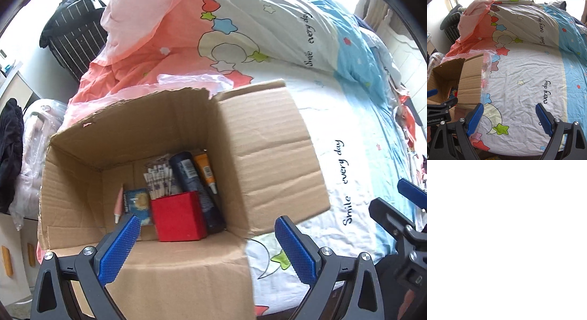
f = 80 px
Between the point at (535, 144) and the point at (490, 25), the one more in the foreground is the point at (535, 144).
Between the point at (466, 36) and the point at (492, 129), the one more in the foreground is the point at (492, 129).
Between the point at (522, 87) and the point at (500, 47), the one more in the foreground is the point at (522, 87).
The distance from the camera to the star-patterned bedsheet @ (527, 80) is 34 cm.
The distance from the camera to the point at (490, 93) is 33 cm.
